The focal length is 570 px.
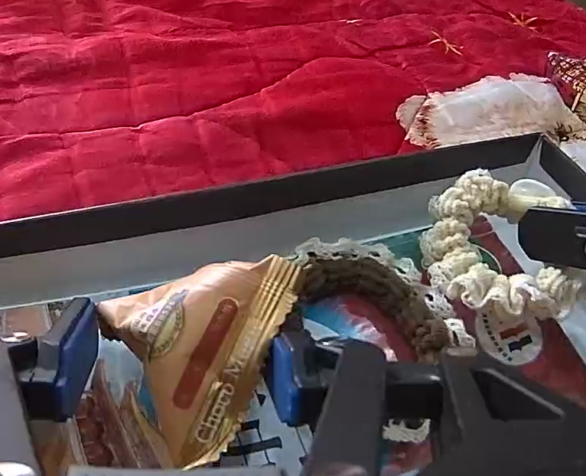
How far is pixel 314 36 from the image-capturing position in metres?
0.380

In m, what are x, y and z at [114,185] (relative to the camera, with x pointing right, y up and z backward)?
(-0.081, 0.023, -0.249)

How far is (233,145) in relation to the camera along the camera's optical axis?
277 mm

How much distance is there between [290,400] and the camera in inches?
4.26

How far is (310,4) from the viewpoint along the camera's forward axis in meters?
0.423

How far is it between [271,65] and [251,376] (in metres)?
0.251

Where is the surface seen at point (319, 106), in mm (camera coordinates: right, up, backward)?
(15, 71, -306)

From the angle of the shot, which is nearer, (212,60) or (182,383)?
(182,383)

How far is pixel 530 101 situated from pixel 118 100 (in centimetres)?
25.5

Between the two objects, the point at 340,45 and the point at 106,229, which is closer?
the point at 106,229

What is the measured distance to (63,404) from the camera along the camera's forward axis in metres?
0.102

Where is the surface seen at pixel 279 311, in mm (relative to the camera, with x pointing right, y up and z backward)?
(-3, -17, -135)

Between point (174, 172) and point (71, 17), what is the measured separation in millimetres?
189

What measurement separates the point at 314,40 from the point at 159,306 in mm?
285

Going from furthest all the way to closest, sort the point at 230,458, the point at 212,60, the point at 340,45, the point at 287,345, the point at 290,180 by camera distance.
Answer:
1. the point at 340,45
2. the point at 212,60
3. the point at 290,180
4. the point at 230,458
5. the point at 287,345

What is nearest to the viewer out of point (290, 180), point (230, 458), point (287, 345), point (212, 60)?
point (287, 345)

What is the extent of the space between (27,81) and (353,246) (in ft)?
0.732

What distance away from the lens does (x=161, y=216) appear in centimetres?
19.4

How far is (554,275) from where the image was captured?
0.186 m

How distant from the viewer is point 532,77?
369 millimetres

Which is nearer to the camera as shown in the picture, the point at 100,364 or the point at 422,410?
the point at 422,410

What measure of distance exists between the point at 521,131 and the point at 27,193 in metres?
0.273

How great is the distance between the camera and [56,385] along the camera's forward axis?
0.328 feet
